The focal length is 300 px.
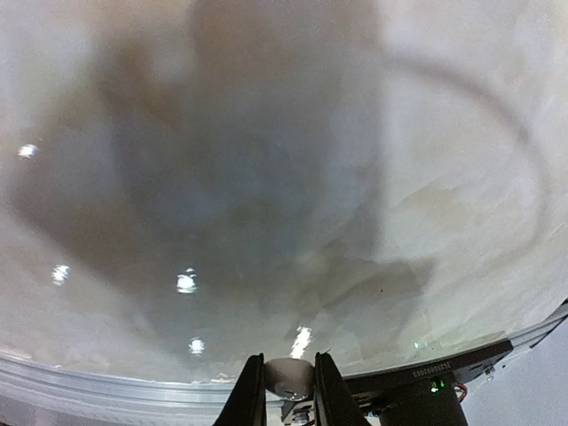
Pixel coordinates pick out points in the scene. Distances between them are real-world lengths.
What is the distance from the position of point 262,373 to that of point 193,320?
34mm

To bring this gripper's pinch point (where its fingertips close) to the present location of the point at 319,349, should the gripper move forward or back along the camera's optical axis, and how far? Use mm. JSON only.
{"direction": "forward", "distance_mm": 34}

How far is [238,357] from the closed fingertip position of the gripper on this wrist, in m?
0.039

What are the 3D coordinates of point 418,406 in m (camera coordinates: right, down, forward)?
(0.089, 0.129, 0.160)

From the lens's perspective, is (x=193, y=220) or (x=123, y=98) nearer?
(x=123, y=98)

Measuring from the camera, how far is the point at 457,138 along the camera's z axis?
68 mm

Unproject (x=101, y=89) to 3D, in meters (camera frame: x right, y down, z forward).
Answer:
(-0.036, -0.024, 0.049)

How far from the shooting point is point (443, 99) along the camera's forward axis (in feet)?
0.199

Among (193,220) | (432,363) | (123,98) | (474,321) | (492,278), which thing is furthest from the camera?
(432,363)

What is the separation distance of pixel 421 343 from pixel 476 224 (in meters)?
0.092

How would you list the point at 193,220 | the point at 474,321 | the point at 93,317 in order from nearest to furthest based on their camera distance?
the point at 193,220
the point at 93,317
the point at 474,321

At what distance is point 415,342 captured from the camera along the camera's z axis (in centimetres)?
14.4

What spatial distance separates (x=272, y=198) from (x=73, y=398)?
0.756ft

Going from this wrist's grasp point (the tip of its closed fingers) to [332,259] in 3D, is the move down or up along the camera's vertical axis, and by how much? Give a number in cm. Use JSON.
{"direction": "up", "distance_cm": 3.8}

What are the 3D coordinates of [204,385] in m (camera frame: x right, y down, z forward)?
(-0.044, 0.095, 0.143)

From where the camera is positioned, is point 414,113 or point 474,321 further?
point 474,321

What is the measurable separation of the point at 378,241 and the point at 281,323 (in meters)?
0.049

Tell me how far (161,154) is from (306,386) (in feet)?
0.259

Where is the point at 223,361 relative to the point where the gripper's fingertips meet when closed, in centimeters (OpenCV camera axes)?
(-2.9, 1.5, 3.1)

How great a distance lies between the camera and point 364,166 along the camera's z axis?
70 millimetres

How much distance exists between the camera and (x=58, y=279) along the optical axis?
0.080 metres

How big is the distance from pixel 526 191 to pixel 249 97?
0.324ft

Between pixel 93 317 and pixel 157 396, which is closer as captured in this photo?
pixel 93 317

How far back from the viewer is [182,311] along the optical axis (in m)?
0.096

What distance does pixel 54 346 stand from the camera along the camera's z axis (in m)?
0.108

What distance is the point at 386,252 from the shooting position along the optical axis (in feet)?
0.297

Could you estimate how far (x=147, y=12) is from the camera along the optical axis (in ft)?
0.138
